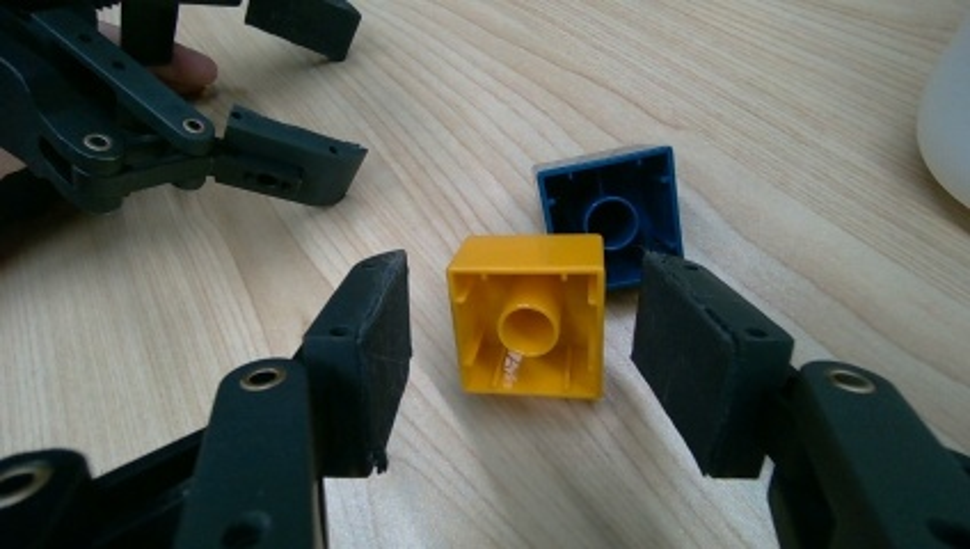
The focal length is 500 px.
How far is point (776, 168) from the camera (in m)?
0.142
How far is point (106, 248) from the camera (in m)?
0.177
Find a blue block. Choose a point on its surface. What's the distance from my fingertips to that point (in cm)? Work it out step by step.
Where the fingertips would meet: at (522, 312), depth ≈ 11.2 cm
Blue block: at (607, 191), depth ≈ 12.2 cm
Forward = object depth − fingertip depth = 12.2 − 11.2 = 1.0 cm
Right of the fingertips ≈ 2.2 cm
Down from the fingertips ≈ -2.9 cm
Distance = √(forward² + right² + down²) = √(1.0² + 2.2² + (-2.9)²) = 3.8 cm
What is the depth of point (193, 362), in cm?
14.5
